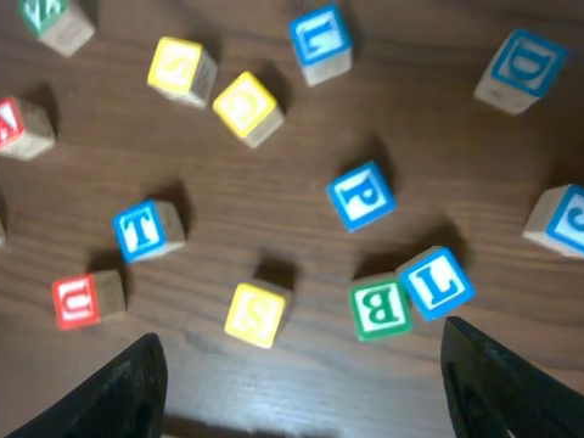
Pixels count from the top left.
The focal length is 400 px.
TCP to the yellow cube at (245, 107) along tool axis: 17.1cm.
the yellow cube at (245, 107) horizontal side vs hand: Left.
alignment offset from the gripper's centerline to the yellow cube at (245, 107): Left by 2.9cm / up by 3.2cm.
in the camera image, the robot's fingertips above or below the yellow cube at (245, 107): Below.
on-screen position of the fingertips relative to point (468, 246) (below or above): Below.
